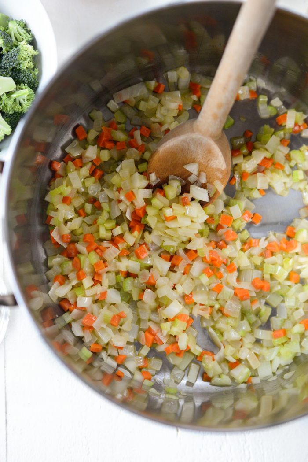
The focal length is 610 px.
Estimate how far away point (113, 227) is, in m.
0.581
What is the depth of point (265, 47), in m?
0.559
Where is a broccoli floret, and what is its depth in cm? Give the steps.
Location: (26, 77)
Edges: (11, 72), (38, 81)
Span in pixels = √((38 - 11)² + (81 - 72)²) = 28 px
True span ≈ 2.5 cm
Depth = focal length × true span / span in pixels = 610 × 2.5 / 28 = 54.5 cm
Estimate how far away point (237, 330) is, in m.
0.589
